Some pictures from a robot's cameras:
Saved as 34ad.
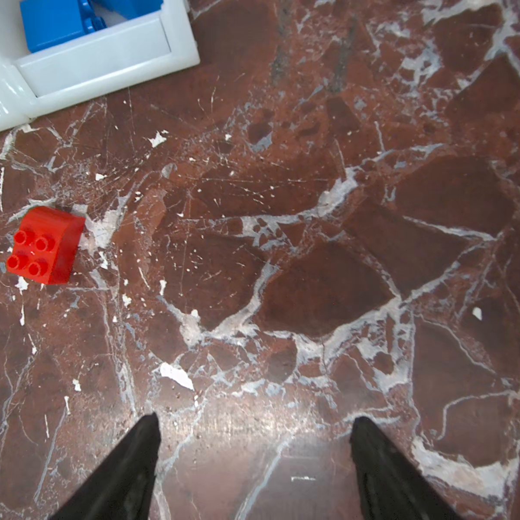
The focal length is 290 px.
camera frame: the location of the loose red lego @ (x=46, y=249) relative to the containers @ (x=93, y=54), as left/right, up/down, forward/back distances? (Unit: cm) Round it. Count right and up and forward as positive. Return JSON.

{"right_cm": -4, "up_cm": -11, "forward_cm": 2}

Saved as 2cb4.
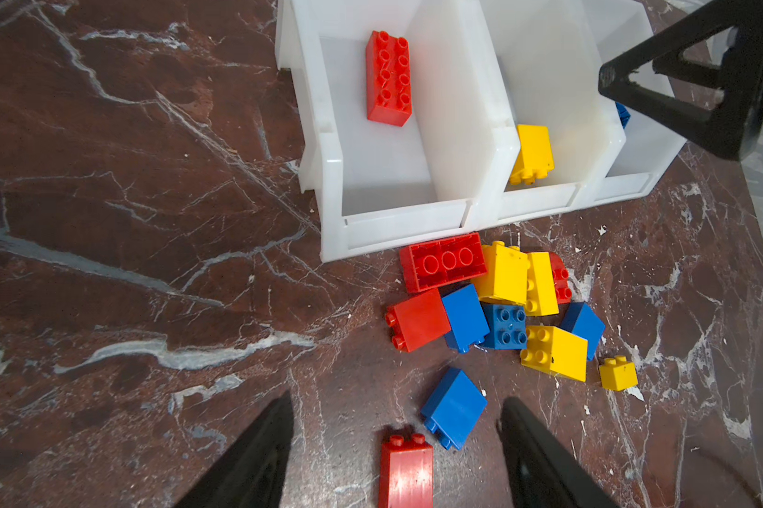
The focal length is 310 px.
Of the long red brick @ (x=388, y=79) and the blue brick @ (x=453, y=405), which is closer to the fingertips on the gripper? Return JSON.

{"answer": "blue brick"}

